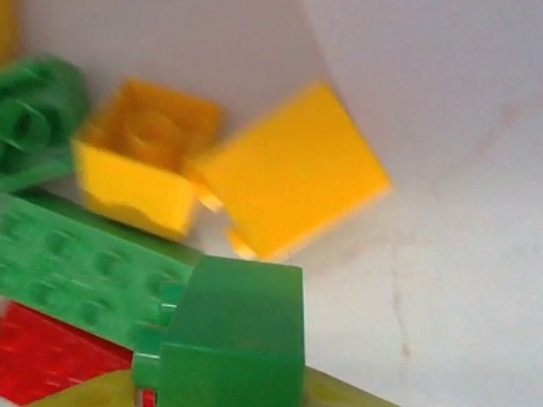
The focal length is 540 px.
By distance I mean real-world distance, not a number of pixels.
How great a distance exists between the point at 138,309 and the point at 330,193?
0.07 metres

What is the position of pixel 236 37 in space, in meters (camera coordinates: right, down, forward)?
(-0.011, -0.050, 0.165)

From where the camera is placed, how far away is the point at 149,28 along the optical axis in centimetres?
16.5

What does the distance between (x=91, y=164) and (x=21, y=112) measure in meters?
0.03

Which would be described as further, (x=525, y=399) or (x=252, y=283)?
(x=525, y=399)

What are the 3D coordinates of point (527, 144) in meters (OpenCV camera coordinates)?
(0.072, -0.017, 0.164)

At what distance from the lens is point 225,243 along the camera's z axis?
0.565ft

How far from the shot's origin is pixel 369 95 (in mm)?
165

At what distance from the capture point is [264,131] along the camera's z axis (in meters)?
0.14

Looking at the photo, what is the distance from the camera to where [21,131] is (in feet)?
0.50

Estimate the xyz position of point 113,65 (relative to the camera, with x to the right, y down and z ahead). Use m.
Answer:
(-0.050, -0.044, 0.167)

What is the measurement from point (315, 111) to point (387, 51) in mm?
42

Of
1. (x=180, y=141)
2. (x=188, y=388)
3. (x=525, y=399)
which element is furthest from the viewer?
(x=525, y=399)

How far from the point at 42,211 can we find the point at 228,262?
8.3 centimetres

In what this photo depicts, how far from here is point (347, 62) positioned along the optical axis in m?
0.16

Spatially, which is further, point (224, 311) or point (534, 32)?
point (534, 32)

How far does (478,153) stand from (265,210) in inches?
2.71

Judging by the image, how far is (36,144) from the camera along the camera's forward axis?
14.9 cm

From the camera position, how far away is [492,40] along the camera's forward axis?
161mm

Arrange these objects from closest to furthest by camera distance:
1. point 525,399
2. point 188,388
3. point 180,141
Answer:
point 188,388
point 180,141
point 525,399

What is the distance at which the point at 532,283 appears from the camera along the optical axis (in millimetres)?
169

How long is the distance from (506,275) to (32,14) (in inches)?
6.58
